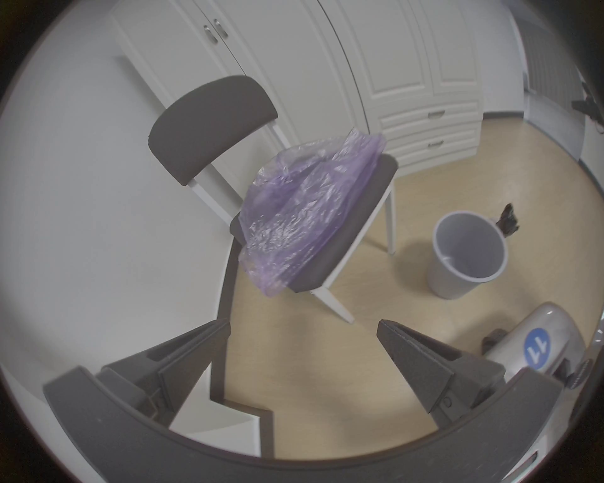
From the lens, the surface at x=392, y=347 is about 2.7in away.
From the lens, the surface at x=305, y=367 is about 20.7in away.
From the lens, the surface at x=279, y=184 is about 14.6in away.
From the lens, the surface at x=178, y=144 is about 12.2in away.
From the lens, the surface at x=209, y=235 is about 35.1in away.
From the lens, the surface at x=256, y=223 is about 11.3in away.
